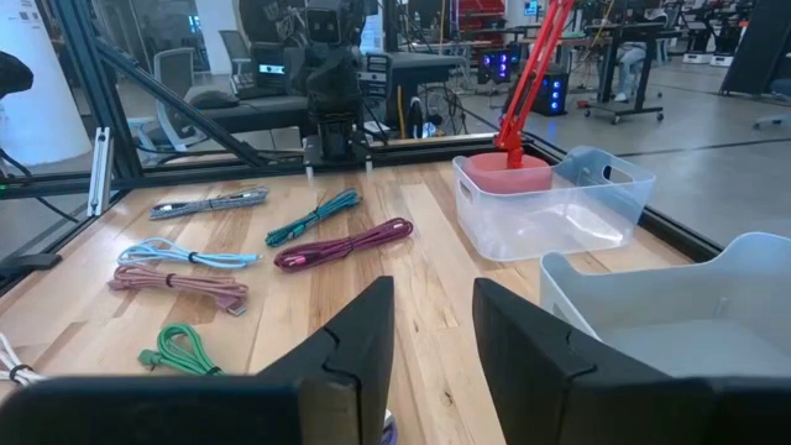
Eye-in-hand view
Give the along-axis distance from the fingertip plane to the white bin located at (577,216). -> about 12.0 in
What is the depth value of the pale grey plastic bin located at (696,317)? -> about 13.2 in
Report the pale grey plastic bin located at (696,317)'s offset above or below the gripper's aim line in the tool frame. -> 5.3 in down
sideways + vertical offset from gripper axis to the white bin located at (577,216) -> 7.2 in right / 3.4 in down
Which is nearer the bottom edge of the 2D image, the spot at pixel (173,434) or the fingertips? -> the spot at pixel (173,434)
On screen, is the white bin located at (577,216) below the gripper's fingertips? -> no
